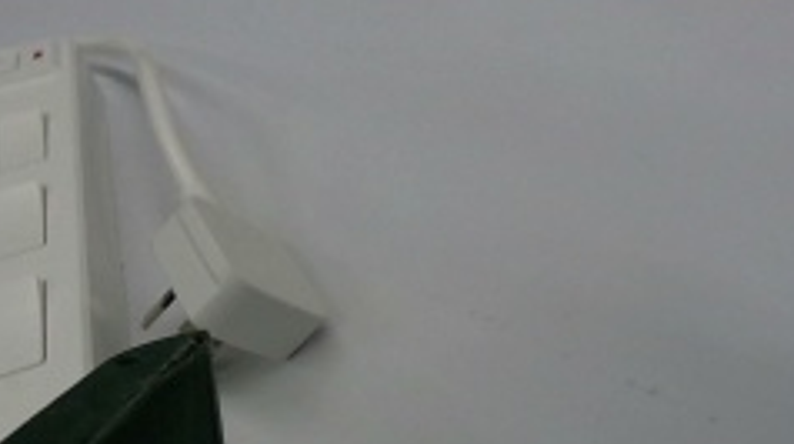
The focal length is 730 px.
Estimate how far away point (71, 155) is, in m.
0.22
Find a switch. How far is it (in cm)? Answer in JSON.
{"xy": [11, 302], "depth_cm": 17.3}
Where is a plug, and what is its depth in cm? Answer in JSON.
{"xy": [245, 292], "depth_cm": 16.2}
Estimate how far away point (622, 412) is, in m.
0.17
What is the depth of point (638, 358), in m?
0.18
